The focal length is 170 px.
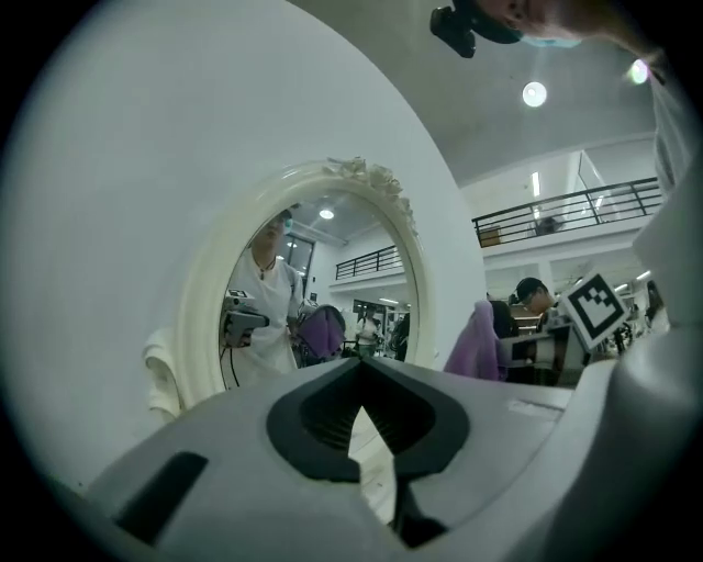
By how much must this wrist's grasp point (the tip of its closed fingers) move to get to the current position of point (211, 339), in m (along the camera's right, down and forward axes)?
(-0.170, 0.016, 0.036)

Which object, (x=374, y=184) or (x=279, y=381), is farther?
(x=374, y=184)

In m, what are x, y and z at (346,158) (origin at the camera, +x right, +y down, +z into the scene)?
(-0.021, -0.256, 0.310)

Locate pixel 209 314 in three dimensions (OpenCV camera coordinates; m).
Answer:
(-0.165, 0.041, 0.149)

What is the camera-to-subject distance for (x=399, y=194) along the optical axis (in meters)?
0.39

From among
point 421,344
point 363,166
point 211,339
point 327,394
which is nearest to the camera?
point 327,394

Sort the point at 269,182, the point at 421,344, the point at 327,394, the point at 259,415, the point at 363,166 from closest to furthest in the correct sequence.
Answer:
the point at 259,415 → the point at 327,394 → the point at 269,182 → the point at 363,166 → the point at 421,344

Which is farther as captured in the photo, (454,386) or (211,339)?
(211,339)

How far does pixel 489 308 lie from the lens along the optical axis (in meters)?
0.16

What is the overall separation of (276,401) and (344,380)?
0.04 meters

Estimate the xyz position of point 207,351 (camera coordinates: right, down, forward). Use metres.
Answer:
(-0.164, 0.081, 0.137)

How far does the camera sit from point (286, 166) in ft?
0.73

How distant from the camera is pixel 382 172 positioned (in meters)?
0.34

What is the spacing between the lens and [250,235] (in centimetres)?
19.8

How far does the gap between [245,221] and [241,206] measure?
0.068 feet

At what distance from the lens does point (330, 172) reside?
0.899ft

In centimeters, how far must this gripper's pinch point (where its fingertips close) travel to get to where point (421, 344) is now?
39.1

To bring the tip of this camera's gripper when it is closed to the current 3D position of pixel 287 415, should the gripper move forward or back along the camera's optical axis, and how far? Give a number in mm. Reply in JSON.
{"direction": "back", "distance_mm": 61}

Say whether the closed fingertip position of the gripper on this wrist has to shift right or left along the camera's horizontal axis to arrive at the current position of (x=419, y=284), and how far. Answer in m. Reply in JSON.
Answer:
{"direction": "right", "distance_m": 0.172}

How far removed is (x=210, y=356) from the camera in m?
0.14

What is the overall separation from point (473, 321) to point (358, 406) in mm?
159

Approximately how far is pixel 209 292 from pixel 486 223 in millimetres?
4673

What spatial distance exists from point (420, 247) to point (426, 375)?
1.373 ft

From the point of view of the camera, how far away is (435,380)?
0.234ft

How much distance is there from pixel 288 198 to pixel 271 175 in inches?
1.70

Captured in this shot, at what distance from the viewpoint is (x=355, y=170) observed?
0.31 m

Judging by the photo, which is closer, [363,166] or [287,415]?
[287,415]
